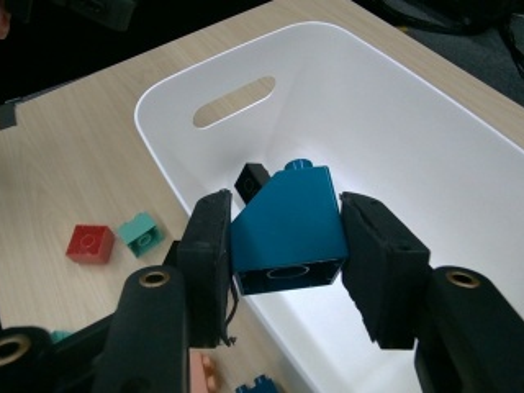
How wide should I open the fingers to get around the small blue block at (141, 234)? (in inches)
1.2
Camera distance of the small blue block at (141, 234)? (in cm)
32.7
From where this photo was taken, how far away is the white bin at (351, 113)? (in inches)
12.5
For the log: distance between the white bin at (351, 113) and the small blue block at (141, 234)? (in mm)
219
